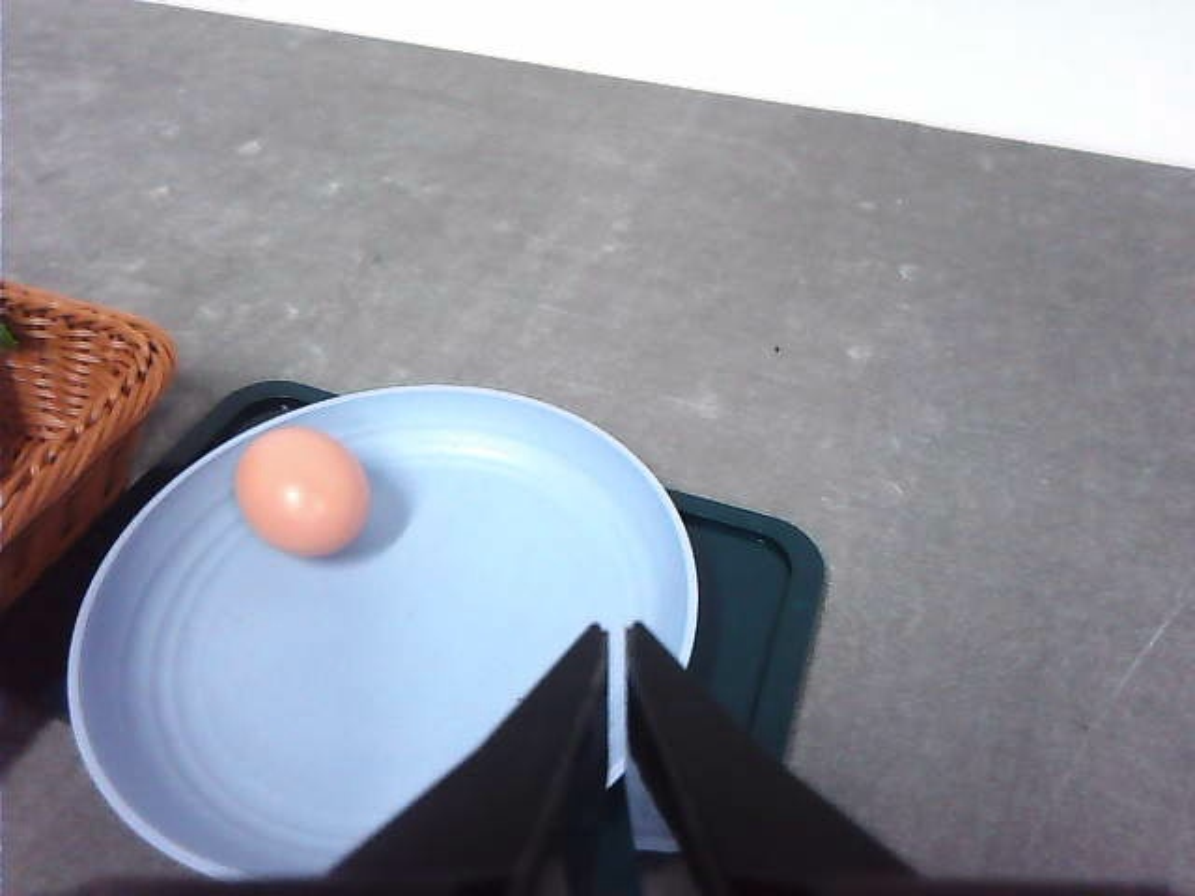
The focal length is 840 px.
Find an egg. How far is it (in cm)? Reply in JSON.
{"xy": [301, 484], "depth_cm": 29.1}
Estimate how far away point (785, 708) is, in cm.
27.9
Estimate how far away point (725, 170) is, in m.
0.544
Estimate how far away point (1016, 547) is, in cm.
33.7
